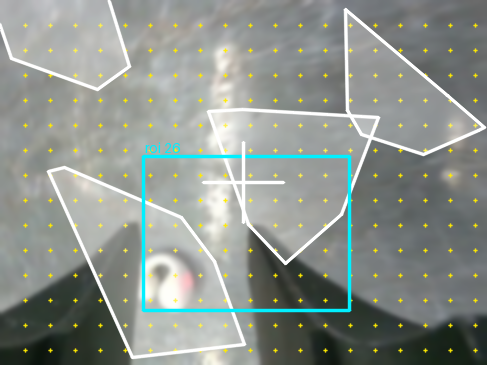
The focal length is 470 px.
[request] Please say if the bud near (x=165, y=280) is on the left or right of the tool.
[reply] left
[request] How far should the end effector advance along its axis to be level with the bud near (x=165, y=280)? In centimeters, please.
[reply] 1.3
